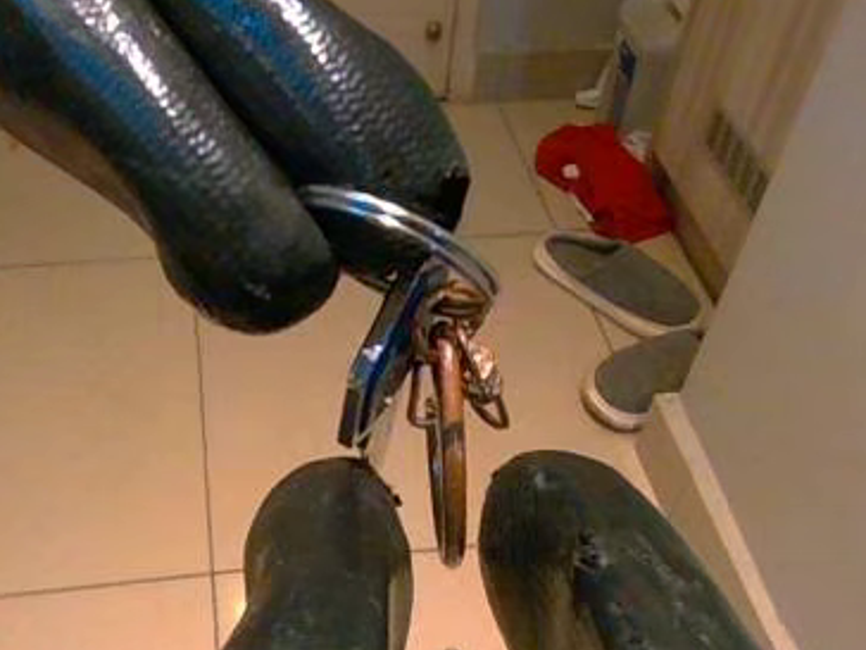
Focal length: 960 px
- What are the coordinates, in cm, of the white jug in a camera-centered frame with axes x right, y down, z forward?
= (34.7, -51.2, 122.5)
